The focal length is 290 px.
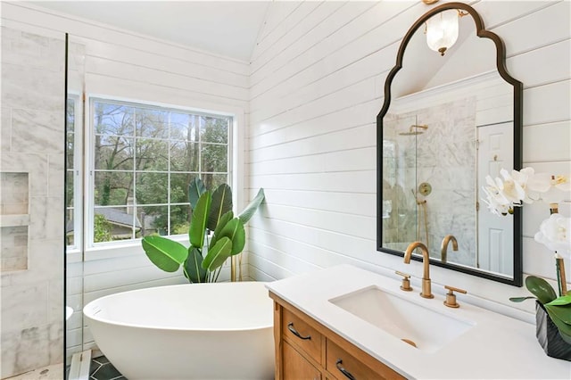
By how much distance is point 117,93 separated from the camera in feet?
7.87

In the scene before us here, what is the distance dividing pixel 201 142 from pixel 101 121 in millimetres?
872

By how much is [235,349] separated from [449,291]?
1.19 m

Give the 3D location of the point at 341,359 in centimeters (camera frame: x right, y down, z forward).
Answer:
(19, 59, 99)

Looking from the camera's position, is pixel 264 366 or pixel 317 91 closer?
pixel 264 366

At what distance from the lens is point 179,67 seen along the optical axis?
105 inches

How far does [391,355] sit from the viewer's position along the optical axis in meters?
0.80

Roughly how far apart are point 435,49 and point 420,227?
0.81 m

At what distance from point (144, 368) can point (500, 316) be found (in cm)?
189

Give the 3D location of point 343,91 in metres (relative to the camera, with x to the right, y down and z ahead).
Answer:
(0.36, -0.61, 1.78)

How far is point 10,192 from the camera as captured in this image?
2.07 m

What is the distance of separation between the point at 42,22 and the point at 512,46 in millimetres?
2961

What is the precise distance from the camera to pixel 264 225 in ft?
8.93

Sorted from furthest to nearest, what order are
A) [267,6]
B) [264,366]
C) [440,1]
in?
1. [267,6]
2. [264,366]
3. [440,1]

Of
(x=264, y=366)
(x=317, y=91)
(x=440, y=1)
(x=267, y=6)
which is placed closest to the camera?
(x=440, y=1)

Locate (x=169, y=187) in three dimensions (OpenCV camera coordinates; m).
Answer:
(-1.13, -0.02, 2.78)

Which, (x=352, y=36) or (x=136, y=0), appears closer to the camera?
(x=352, y=36)

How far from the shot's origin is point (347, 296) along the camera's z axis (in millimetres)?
1262

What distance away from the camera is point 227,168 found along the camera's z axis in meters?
3.06

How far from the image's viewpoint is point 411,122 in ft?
4.60

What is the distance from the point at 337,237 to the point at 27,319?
91.9 inches

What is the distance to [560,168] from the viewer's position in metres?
0.92

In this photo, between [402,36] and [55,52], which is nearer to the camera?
[402,36]
